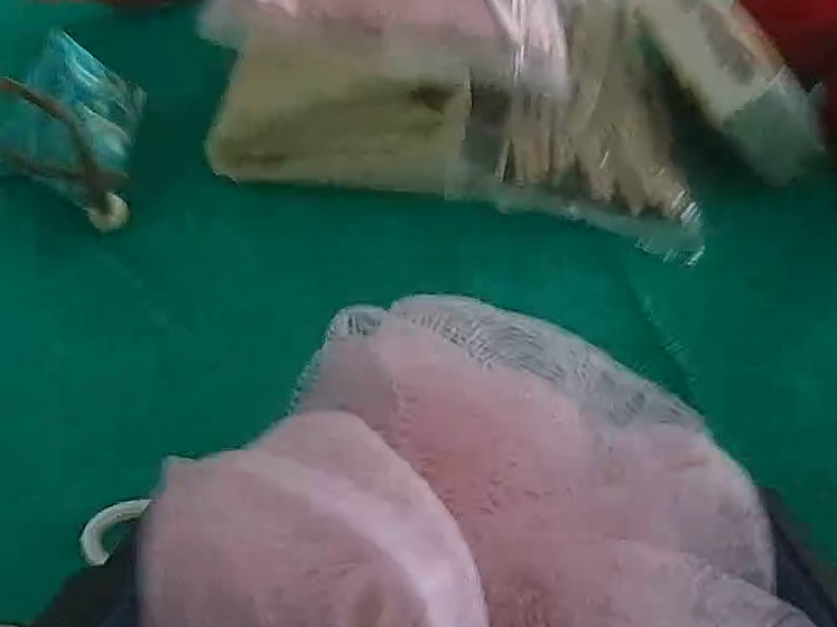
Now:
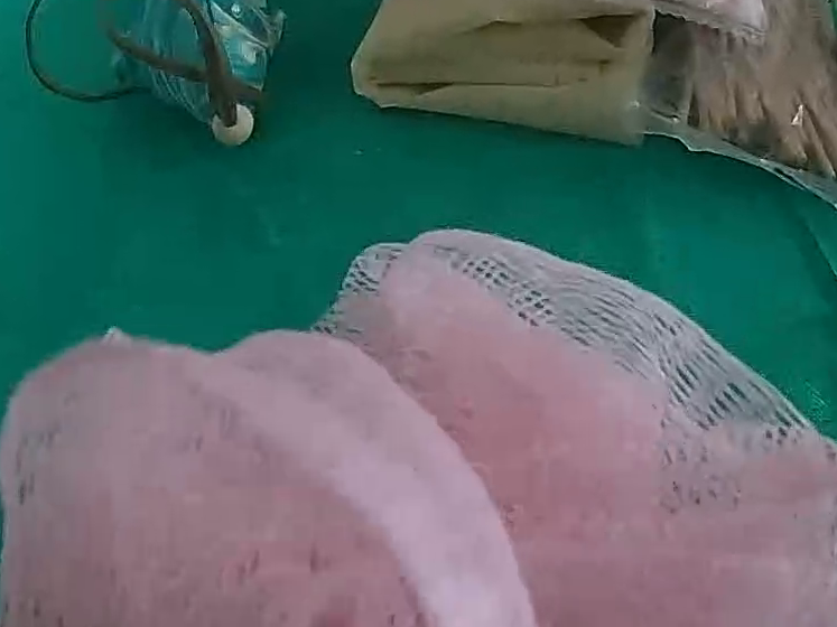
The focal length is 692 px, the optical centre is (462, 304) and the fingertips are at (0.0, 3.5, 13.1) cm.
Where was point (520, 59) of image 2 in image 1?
[355, 132]
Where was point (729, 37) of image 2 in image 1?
[540, 98]
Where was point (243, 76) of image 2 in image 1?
[113, 167]
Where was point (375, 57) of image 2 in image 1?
[226, 138]
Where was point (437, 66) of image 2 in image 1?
[282, 143]
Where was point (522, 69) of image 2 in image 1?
[358, 140]
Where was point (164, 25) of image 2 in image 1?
[39, 132]
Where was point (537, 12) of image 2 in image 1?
[367, 91]
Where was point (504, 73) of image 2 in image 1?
[342, 144]
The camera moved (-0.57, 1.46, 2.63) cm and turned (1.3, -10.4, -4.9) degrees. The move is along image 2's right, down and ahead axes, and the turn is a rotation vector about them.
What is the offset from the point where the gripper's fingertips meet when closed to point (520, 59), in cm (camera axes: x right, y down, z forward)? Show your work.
Match in image 1: (355, 132)
Lens distortion: small
Corrected for the turn = (355, 132) rotated by (-1.3, 10.4, 4.9) degrees = (496, 147)
Disparity in y = 147 - 59 = 88 px
Pixels from centre = 147 - 304 = -157 px
Depth = (focal length * move down - pixels from centre * move ahead) / disparity = (692 * 1.46 - (-157) * 2.63) / 88 = (1010.32 - (-412.91)) / 88 = 1423.23 / 88 = 16.2 cm
Right of the camera ≈ 1.4 cm
Down from the camera ≈ -6.0 cm
Offset = (right, down, depth) - fingertips = (1.4, -6.0, 16.2) - (0.0, 3.5, 13.1) = (1.4, -9.5, 3.1) cm
Would closing now pinch that exact spot? no
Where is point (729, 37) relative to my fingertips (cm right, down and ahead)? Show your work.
Match in image 1: (540, 98)
Lens distortion: too large to triangulate
Depth by eye ≈ 14.6 cm
Right of the camera ≈ 6.3 cm
Down from the camera ≈ -6.3 cm
Offset = (right, down, depth) - fingertips = (6.3, -6.3, 14.6) - (0.0, 3.5, 13.1) = (6.3, -9.8, 1.5) cm
Would closing now pinch that exact spot? no
